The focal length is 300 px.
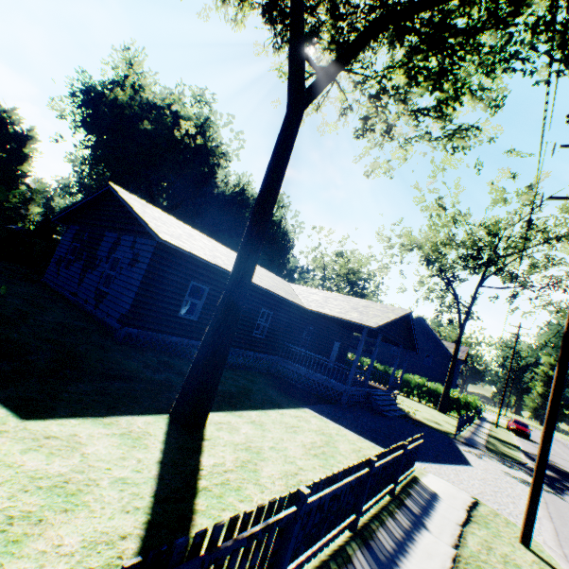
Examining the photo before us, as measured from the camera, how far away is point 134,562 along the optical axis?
6.37ft

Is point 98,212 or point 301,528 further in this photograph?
point 98,212

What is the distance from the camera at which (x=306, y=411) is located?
41.1 feet

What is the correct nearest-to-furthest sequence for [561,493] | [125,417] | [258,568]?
1. [258,568]
2. [125,417]
3. [561,493]

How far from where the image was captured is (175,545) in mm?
2195

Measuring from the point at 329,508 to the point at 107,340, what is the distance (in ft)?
30.8

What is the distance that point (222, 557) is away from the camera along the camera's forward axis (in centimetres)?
257

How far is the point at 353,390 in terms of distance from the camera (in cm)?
1609

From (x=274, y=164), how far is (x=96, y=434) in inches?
295

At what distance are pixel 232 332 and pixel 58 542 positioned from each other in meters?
4.83

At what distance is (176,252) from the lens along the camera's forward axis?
12.3m

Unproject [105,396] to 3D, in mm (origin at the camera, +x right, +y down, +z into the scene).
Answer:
(-4361, 2728, 7402)

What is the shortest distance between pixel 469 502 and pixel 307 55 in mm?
14854

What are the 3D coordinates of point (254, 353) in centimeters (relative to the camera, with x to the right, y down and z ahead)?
(-167, 385, 1704)

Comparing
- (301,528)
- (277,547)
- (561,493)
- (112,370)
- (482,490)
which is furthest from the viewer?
(561,493)

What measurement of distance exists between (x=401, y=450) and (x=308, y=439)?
291 centimetres

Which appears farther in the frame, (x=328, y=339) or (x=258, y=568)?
(x=328, y=339)

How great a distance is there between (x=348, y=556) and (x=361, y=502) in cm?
94

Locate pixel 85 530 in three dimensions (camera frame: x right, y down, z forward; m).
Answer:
(-2.35, 2.91, 3.59)

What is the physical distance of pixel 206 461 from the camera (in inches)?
237

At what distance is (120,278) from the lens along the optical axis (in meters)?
12.3

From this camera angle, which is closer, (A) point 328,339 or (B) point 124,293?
(B) point 124,293

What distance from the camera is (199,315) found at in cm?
1377
